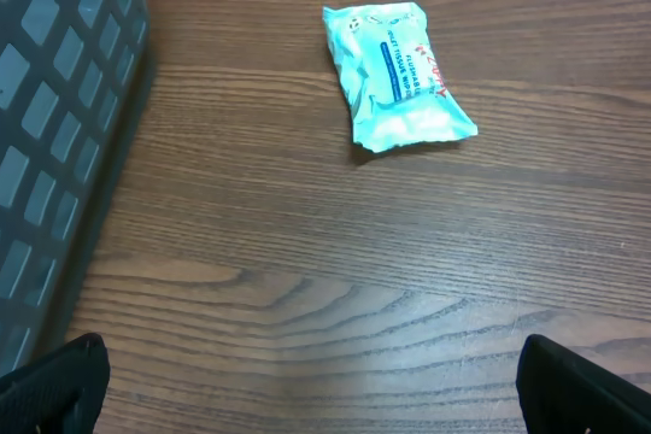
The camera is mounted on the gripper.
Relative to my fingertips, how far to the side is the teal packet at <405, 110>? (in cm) Right 6 cm.
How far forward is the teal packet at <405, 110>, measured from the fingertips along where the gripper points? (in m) Approx. 0.18 m.
